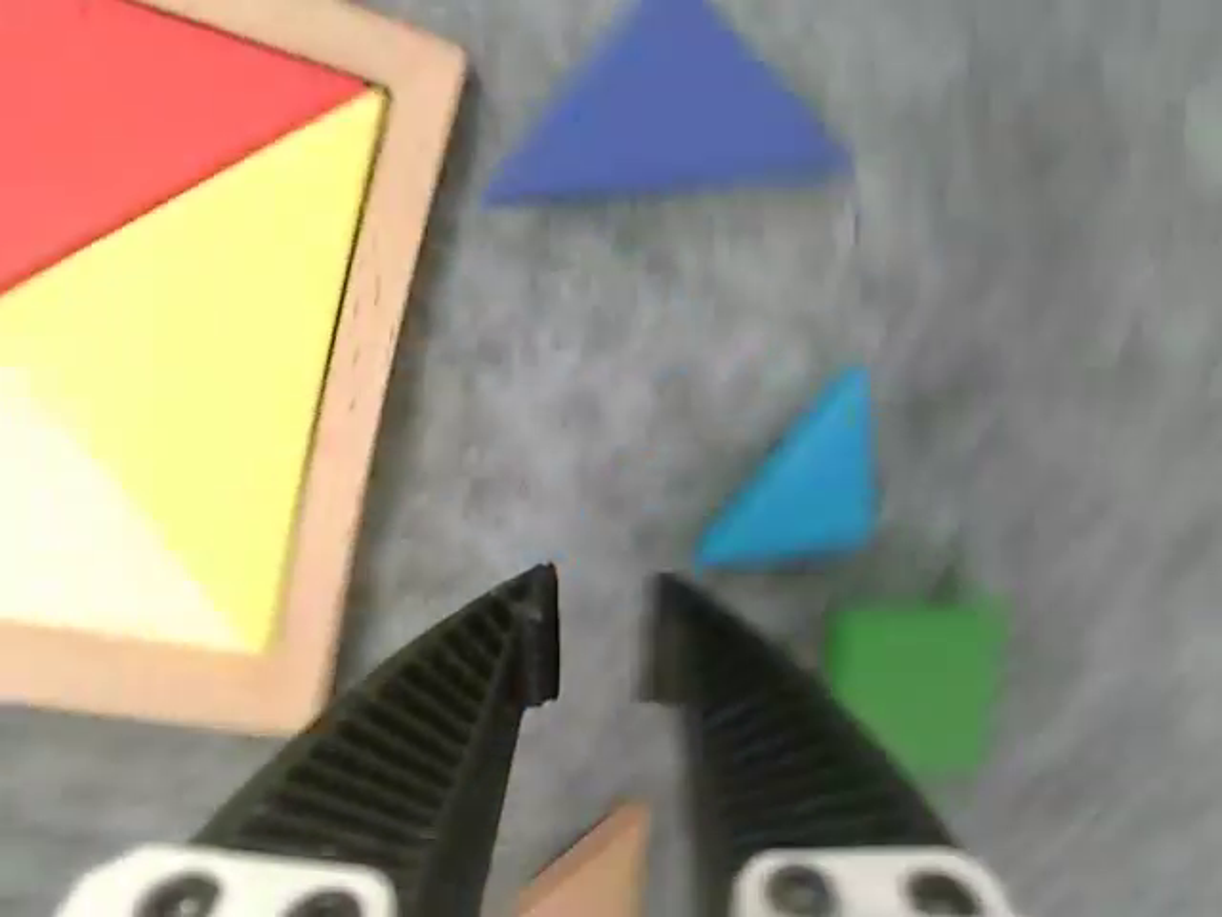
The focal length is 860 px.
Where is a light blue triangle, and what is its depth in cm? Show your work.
Position in the image: (802, 488)
Edge pixels: (765, 457), (864, 541)
Apparent span = sqrt((864 - 765)^2 + (541 - 457)^2) = 130 px
Actual span ≈ 2.5 cm
Distance from the camera = focal length * actual span / apparent span = 860 * 2.5 / 130 = 16.5 cm
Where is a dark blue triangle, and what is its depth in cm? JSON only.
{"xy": [669, 115], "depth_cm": 14.1}
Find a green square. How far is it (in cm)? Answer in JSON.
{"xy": [927, 684], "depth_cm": 17.2}
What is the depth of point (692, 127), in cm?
14.2
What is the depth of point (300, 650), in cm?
14.8
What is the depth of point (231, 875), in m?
0.071
